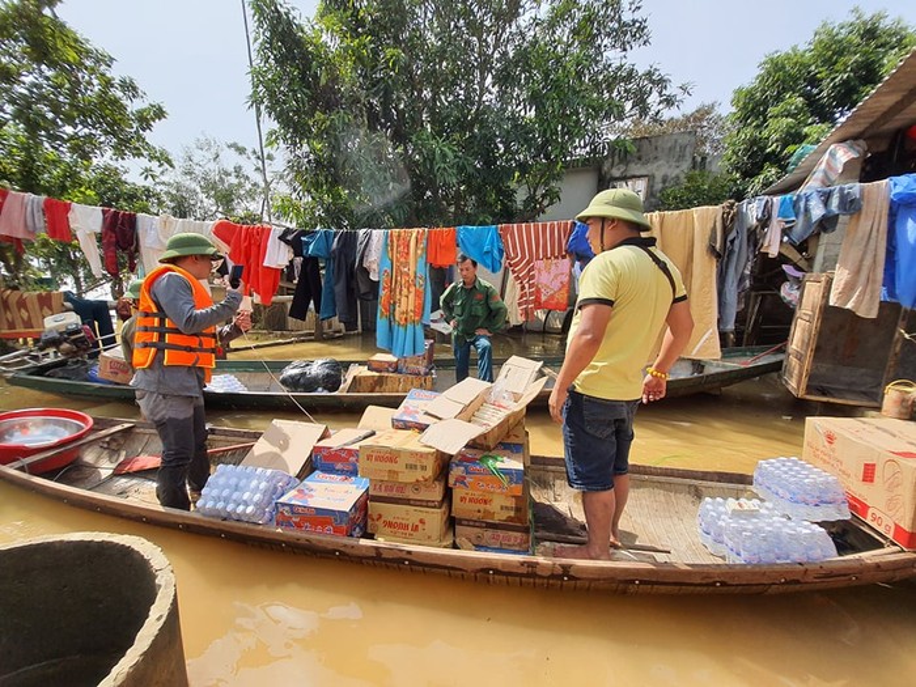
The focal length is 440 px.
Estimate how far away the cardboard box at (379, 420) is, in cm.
384.7
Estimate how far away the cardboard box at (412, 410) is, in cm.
302.3
